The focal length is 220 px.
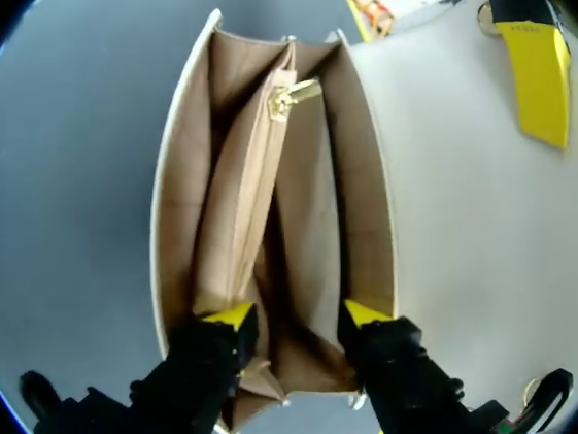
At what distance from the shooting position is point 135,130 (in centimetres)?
13.4

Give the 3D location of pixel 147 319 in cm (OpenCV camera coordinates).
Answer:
(-11.1, 7.8, 13.2)

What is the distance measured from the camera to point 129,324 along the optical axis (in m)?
0.12

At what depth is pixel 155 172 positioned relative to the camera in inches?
5.82

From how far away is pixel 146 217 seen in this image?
0.461 feet

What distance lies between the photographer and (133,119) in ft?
0.43

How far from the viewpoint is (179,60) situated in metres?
0.15

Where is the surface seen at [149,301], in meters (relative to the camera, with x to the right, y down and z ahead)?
(-0.108, 0.064, 0.135)

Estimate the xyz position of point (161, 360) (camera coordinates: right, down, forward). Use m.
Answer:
(-0.108, 0.118, 0.131)

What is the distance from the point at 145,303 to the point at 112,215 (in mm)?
70

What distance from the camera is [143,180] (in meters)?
0.14

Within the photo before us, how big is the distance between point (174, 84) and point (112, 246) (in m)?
0.15

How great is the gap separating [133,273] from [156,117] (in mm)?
125

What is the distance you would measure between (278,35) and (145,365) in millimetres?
394

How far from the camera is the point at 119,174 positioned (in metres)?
0.13

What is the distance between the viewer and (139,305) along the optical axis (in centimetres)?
13.0

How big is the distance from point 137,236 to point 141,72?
0.475ft
